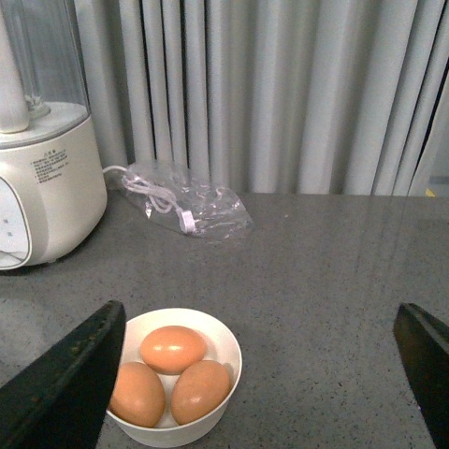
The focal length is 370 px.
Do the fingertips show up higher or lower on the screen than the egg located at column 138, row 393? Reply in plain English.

The fingertips are higher in the frame.

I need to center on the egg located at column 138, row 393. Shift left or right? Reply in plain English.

Confirmed: left.

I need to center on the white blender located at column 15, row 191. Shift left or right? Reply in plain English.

Confirmed: left.

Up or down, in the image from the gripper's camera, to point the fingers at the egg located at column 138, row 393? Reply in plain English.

Needs to go down.

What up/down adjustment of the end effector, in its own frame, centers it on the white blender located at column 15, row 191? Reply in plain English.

Go 9 cm down.

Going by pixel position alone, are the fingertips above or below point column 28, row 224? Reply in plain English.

The fingertips appear below point column 28, row 224 in the frame.

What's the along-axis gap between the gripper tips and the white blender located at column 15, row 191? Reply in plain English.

About 28 cm.

